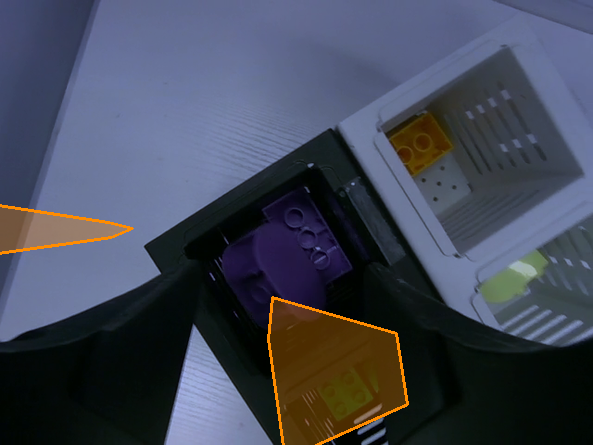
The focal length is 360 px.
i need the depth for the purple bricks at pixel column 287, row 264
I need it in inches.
8.1 in.
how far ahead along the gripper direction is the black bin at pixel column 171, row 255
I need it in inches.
0.7 in.
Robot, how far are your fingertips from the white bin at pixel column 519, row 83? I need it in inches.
5.9 in.
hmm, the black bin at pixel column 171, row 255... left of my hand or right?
Left.
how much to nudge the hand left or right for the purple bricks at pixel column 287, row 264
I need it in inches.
Right: 0.1 in.
